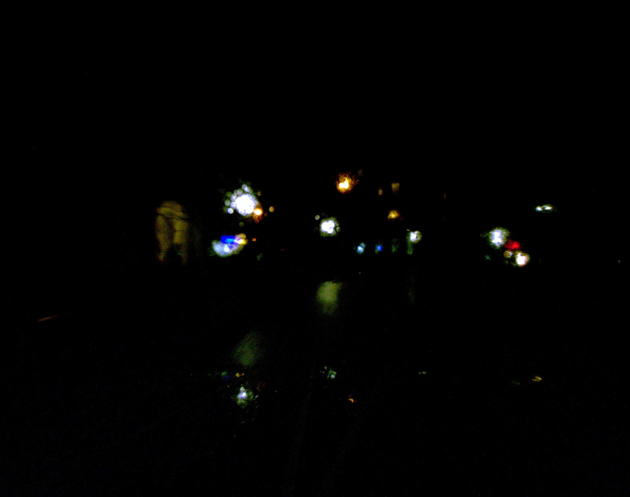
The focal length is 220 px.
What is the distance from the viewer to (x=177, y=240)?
39.3ft

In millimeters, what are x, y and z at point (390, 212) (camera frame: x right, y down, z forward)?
(10224, -5258, 30429)

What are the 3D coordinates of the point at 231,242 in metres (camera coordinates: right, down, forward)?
(-9.90, -1.01, 25.68)

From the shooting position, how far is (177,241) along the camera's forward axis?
12.0m

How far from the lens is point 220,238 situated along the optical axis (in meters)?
23.7

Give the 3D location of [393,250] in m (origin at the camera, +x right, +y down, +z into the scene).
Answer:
(12.82, -0.06, 36.71)

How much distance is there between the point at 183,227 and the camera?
10.1 metres

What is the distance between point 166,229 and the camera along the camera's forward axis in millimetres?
14267

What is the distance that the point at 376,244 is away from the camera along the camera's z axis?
29195 millimetres

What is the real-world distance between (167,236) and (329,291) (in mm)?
11788

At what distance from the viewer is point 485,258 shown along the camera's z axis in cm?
3638

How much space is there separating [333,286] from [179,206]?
24.7 ft

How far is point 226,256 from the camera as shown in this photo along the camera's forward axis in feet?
83.0

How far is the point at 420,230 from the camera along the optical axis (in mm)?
31933
